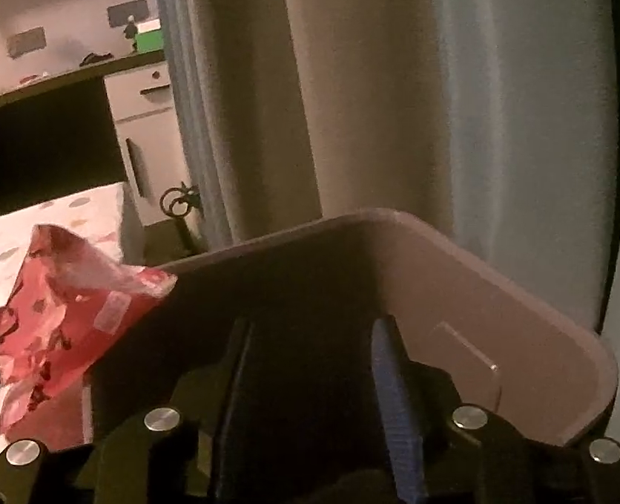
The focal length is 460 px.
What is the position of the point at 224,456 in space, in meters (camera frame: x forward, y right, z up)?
(0.075, -0.015, -0.036)

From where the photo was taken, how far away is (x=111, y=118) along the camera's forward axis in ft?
4.317

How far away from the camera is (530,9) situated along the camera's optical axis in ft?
0.566

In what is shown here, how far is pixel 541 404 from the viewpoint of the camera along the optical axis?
227mm

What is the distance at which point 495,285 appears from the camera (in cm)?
25.2

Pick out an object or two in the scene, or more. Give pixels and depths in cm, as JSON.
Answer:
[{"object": "white cabinet", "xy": [144, 138], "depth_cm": 136.0}, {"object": "bin", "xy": [522, 331], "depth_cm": 23.7}]

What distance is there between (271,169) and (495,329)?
278 mm

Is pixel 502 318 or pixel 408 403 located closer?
pixel 408 403

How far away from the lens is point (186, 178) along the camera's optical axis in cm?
145.6

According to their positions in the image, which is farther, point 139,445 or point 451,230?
point 451,230

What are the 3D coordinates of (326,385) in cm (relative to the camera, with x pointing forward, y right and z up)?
(39.4, 1.5, -11.8)

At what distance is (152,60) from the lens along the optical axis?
126.3cm

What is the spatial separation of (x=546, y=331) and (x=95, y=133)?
150.9cm

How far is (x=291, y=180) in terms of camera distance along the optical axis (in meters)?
0.458

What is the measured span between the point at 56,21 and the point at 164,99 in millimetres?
814

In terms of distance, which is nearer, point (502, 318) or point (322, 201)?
point (502, 318)

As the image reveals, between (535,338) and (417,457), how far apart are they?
0.185m

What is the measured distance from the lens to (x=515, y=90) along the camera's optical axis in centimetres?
20.2
